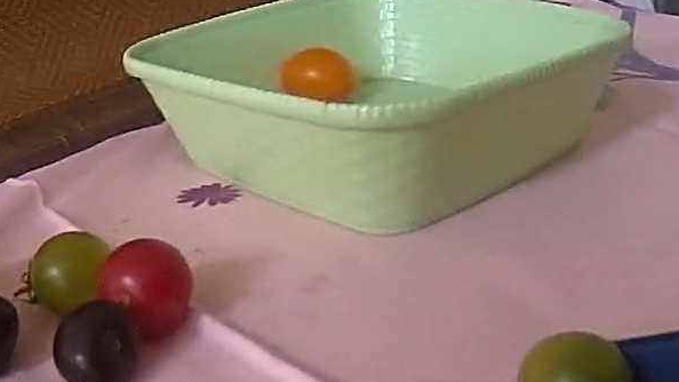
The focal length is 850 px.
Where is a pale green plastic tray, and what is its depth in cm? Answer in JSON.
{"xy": [444, 98], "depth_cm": 25.8}
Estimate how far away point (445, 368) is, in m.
0.236
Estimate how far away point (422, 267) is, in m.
0.281
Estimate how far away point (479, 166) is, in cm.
30.1
